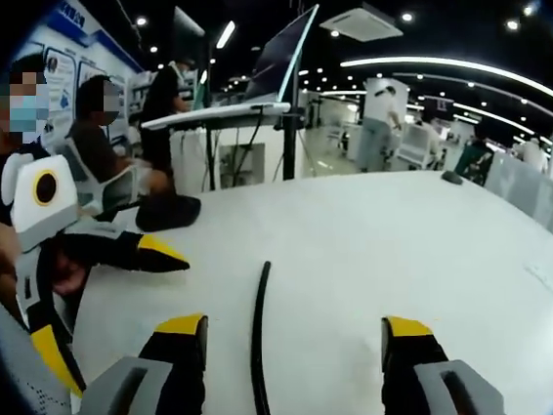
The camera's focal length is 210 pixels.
(1) Please give distance of the point at (297, 324) from the point at (296, 303). [centimetres] Answer in a sentence.
Solution: Measured in 3D, the distance from the point at (297, 324) to the point at (296, 303) is 2.1 cm.
(2) Tell me how far into the scene the point at (447, 254) sits, measured from the camera. [centimetres] Answer in a sentence.
Solution: The z-distance from the camera to the point at (447, 254) is 19.7 cm.
(3) Less than 10 cm from the camera: is that where the point at (297, 324) is?
Solution: no
(4) Let me know the depth of the point at (155, 280). [centimetres] Answer in a sentence.
Solution: The distance from the camera to the point at (155, 280) is 16.3 cm.
(5) Measure the point at (447, 254) to the point at (358, 145), straight line. [centimetres] Answer in a sentence.
Solution: A string stretched from the point at (447, 254) to the point at (358, 145) would measure 367.8 cm.
(6) is the point at (358, 145) behind the point at (410, 325) depth-wise
Solution: yes
